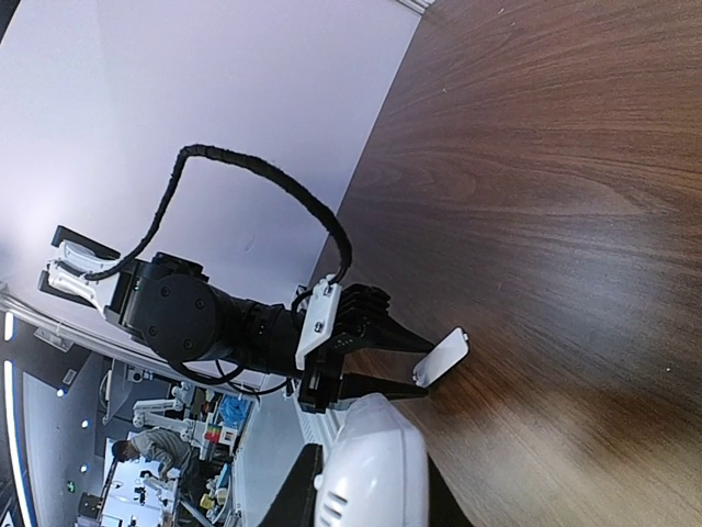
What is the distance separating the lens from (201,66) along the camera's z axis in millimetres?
659

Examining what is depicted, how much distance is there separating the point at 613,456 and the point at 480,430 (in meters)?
0.104

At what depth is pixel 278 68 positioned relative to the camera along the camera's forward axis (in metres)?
0.702

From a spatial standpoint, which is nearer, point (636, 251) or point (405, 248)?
point (636, 251)

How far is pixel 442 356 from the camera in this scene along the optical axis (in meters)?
0.293

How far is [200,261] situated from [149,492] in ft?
11.611

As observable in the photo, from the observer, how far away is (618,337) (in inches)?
6.42

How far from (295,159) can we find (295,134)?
5.4 cm

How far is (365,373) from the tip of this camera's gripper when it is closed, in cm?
33.0

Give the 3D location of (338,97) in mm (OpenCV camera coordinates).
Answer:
(-39, -353, 748)

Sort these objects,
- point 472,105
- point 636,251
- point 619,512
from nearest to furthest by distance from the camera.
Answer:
1. point 619,512
2. point 636,251
3. point 472,105

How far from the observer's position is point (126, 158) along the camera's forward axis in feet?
2.191

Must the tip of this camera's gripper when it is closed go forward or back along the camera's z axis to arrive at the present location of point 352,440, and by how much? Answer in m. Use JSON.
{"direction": "back", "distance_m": 0.035}

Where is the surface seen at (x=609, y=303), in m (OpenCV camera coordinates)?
(0.142, 0.024, 0.175)

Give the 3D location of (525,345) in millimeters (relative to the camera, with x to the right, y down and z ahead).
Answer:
(112, 55, 224)

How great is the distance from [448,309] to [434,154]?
0.697ft

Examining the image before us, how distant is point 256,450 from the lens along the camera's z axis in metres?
0.730

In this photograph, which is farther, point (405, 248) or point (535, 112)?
point (405, 248)

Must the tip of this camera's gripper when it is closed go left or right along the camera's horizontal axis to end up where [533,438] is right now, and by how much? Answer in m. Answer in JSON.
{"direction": "right", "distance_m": 0.105}

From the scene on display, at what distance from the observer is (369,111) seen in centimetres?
77.0

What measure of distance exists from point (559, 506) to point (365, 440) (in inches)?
7.07

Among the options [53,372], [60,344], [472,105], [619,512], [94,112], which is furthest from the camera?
[60,344]

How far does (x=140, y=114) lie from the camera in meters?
0.652

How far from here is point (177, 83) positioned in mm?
656

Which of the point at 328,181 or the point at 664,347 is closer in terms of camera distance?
the point at 664,347

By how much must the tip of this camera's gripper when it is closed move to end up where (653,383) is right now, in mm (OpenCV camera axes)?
(143, 5, 43)

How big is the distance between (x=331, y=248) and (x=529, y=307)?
515 millimetres
